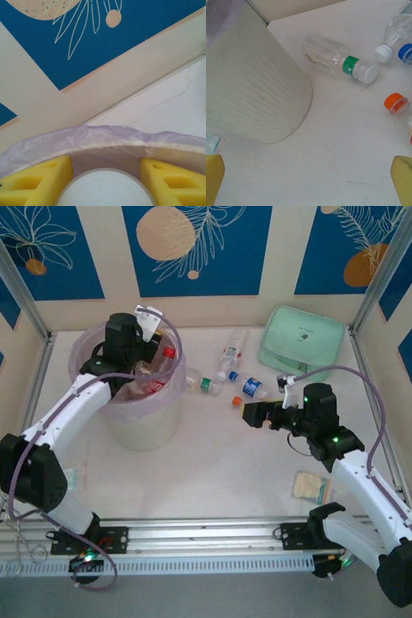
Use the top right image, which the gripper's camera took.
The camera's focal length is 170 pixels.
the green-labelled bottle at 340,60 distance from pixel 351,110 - 11 cm
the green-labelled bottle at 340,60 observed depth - 35 cm
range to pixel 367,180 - 26 cm
